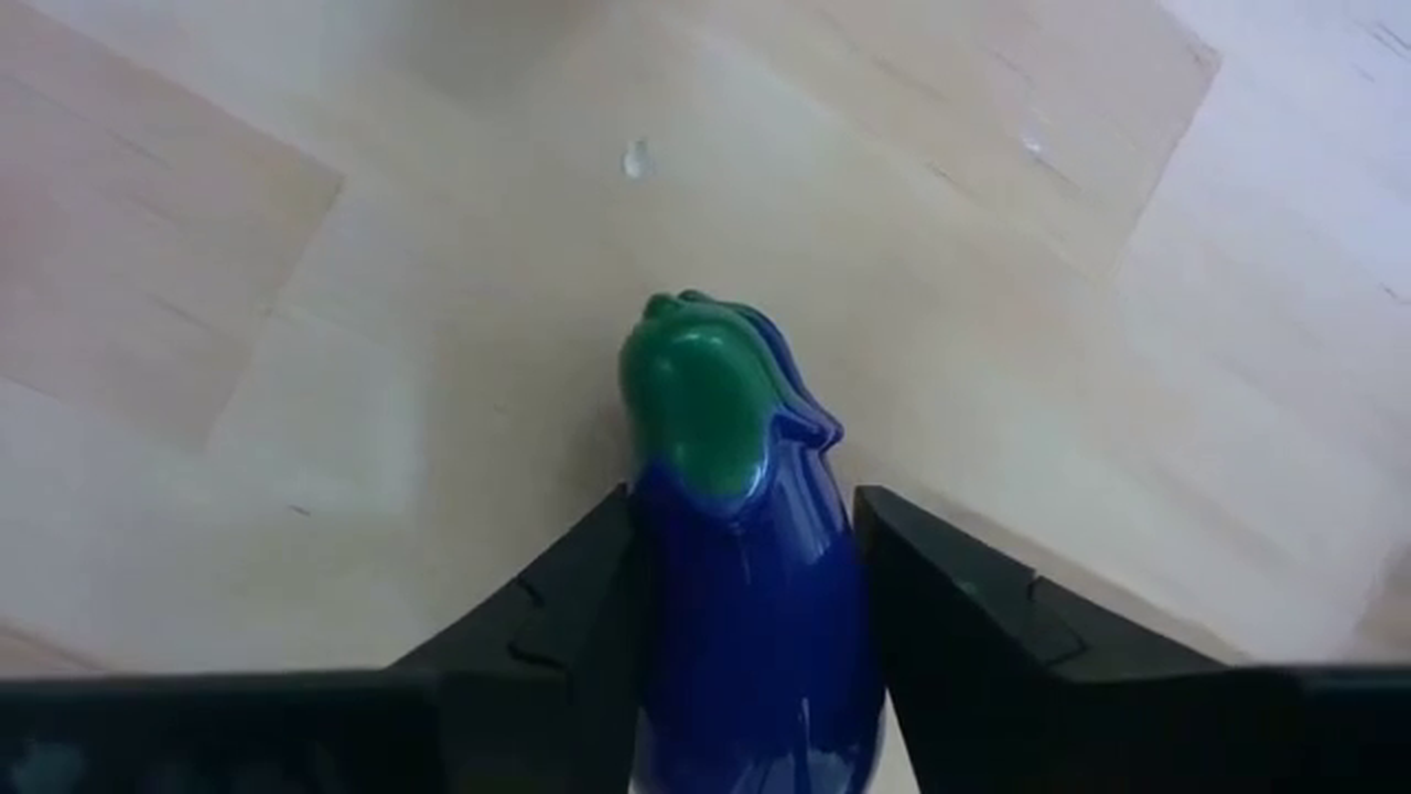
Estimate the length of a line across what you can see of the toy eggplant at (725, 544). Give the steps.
Actual span ≈ 2.5 cm
Edge pixels: (651, 547), (853, 539)
Span in pixels = √((853 - 651)² + (547 - 539)²) = 202 px
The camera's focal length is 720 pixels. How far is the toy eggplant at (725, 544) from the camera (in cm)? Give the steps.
Distance from the camera = focal length × actual span / span in pixels = 720 × 2.5 / 202 = 8.9 cm
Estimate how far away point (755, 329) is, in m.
0.090
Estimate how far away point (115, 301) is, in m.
0.090
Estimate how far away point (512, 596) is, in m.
0.071
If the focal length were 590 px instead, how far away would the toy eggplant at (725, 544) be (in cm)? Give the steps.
Distance from the camera = focal length × actual span / span in pixels = 590 × 2.5 / 202 = 7.3 cm
